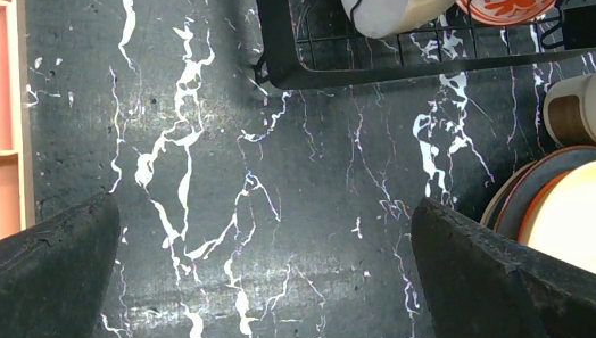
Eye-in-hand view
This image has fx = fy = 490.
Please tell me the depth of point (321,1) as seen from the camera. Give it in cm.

Around 36.6 cm.

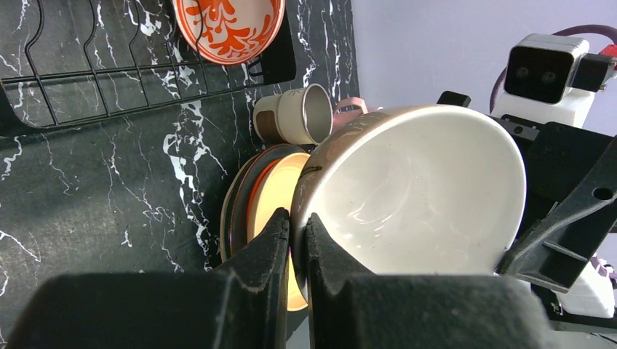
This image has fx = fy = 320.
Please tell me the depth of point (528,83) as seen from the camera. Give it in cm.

Around 23.2 cm.

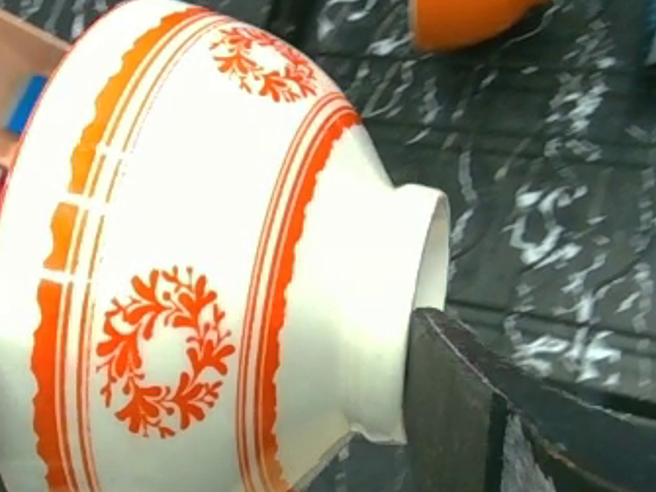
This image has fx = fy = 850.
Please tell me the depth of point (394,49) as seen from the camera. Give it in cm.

Around 48.8 cm.

